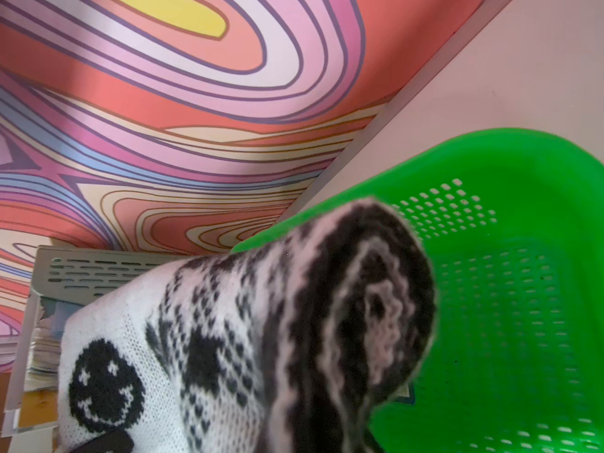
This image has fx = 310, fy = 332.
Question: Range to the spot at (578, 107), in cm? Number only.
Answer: 20.5

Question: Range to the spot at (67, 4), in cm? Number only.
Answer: 23.9

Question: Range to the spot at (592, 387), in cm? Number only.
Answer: 17.5

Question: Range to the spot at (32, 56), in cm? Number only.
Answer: 26.2

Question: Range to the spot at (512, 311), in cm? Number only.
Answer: 21.7

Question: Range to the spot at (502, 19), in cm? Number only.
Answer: 25.6

